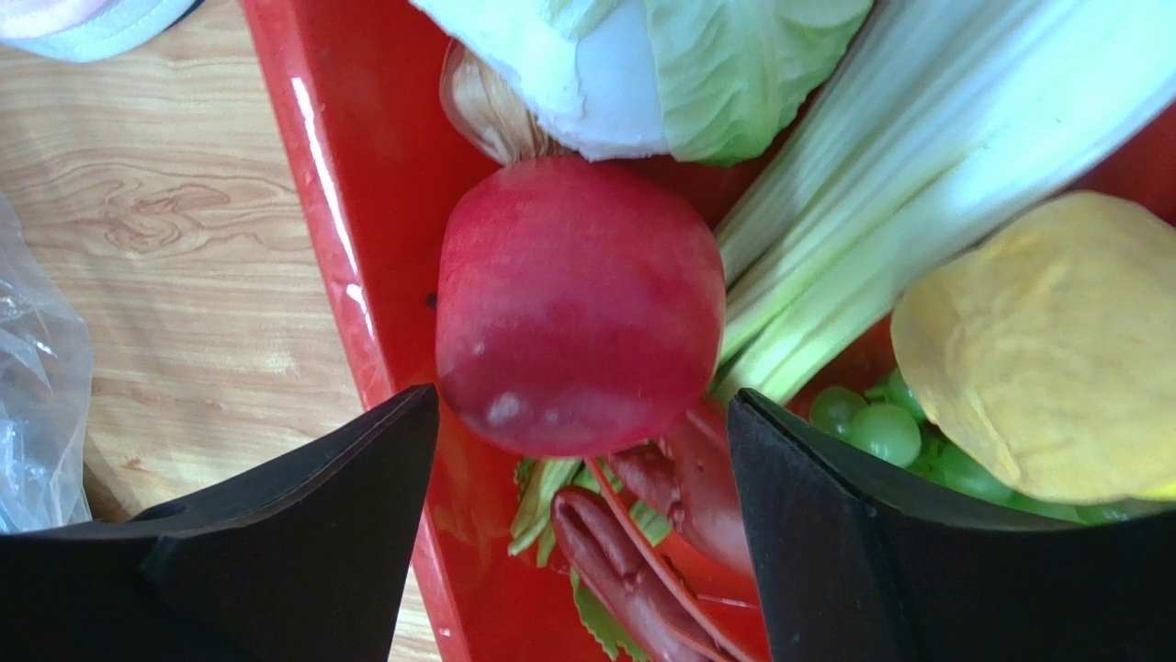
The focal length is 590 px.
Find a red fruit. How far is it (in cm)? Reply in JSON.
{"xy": [582, 292], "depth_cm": 12.7}
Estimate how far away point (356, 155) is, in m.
0.134
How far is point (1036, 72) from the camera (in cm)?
11.3
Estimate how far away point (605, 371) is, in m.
0.129
